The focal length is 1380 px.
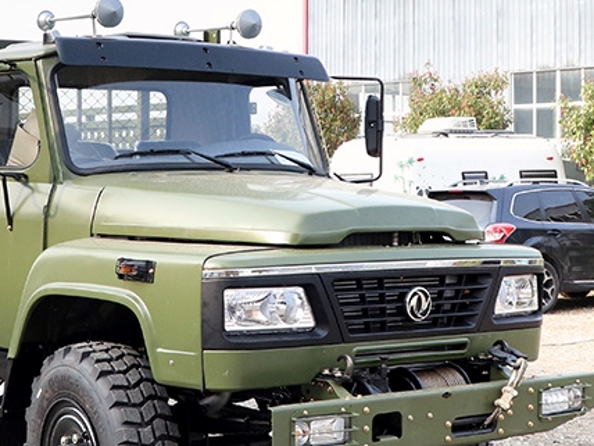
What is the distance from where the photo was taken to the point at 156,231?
5.79 m

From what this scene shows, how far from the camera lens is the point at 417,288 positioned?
576cm

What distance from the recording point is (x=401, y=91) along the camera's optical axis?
1590 inches

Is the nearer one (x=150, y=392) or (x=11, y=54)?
(x=150, y=392)

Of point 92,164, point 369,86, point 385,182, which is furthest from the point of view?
point 369,86

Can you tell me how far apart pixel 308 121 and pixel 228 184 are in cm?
128

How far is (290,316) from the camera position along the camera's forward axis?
538 centimetres

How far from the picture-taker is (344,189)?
6.35 meters

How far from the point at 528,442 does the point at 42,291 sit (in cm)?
410

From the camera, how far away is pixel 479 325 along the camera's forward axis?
6.01m

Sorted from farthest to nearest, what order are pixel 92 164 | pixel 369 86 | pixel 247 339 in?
pixel 369 86
pixel 92 164
pixel 247 339

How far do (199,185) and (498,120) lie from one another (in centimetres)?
3103

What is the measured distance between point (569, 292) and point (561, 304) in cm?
80

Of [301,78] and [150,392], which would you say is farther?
[301,78]

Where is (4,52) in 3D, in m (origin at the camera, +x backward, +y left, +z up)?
(-6.80, 1.46, 0.86)

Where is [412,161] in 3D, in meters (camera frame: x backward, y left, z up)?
(-21.16, -1.73, 0.92)

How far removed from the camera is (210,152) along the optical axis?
6.71 meters

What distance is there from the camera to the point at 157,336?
5.44 metres

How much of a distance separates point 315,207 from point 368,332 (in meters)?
0.55

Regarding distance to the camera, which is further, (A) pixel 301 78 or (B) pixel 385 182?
(B) pixel 385 182

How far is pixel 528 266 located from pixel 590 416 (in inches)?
163

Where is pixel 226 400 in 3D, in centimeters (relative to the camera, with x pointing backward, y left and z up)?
(-593, 30, -77)

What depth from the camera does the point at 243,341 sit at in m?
5.27
